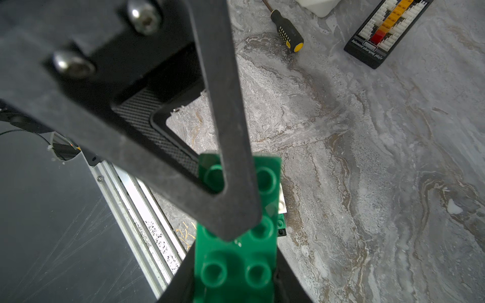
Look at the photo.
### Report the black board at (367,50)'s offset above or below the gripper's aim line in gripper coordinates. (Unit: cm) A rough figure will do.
up 10 cm

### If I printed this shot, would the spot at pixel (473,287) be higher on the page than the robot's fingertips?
no

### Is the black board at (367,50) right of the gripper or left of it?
right

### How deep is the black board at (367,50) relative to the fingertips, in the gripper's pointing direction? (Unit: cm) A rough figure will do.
28 cm

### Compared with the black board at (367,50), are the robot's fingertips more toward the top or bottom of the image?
bottom

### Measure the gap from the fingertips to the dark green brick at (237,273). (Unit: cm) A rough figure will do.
3 cm

